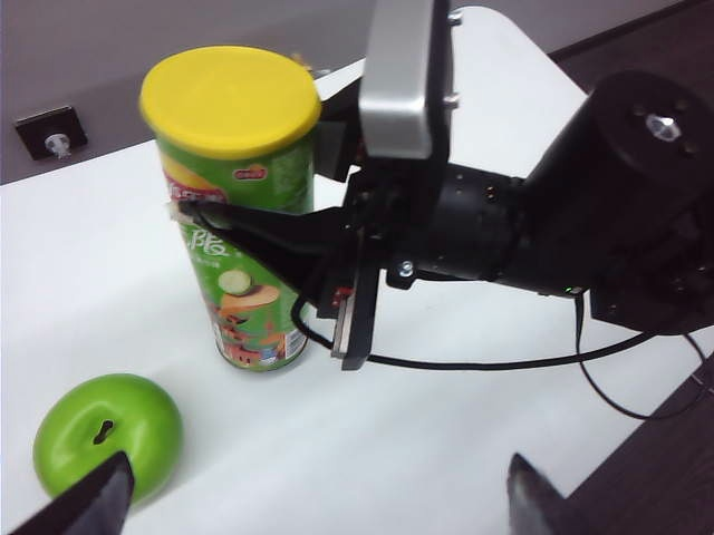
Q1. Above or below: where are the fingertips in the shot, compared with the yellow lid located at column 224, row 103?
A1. The fingertips appear below the yellow lid located at column 224, row 103 in the shot.

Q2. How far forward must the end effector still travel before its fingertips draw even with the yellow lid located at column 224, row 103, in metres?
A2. Around 0.142 m to go.

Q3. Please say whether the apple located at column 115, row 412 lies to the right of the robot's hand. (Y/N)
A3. N

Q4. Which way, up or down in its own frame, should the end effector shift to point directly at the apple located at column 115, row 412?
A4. Shift down.

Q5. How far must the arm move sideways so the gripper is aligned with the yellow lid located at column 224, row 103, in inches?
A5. Approximately 1.9 in left.

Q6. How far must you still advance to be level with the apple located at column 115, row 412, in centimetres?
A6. 14.8 cm along the approach axis.

